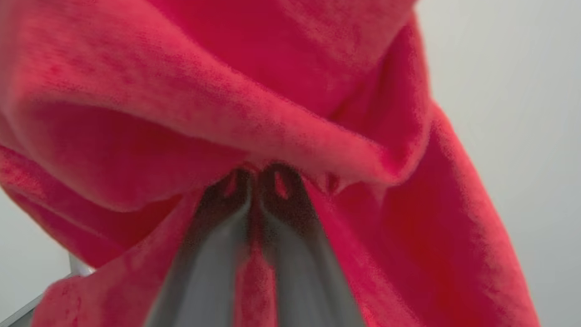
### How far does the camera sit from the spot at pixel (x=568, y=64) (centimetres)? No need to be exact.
46

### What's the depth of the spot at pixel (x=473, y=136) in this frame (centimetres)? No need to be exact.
53

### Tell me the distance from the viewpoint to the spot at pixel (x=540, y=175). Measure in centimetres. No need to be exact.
52

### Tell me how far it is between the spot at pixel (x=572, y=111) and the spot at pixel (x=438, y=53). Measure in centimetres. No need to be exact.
15

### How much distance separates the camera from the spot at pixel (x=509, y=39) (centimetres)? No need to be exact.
47

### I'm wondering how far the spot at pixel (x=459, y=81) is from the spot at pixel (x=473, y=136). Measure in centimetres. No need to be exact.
7

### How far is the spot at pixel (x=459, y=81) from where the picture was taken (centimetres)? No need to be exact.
51

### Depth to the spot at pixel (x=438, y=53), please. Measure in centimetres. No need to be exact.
51

